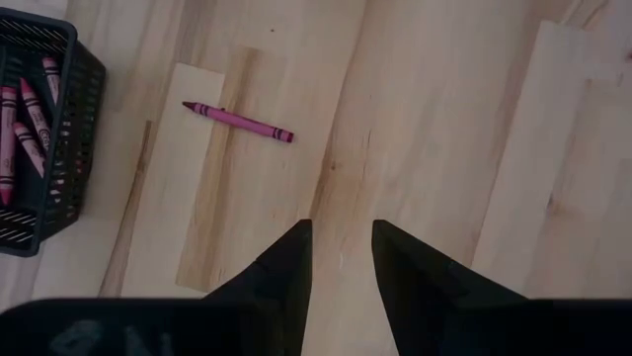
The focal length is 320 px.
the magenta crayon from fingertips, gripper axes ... Left 0.074m, up 0.013m, forward 0.156m
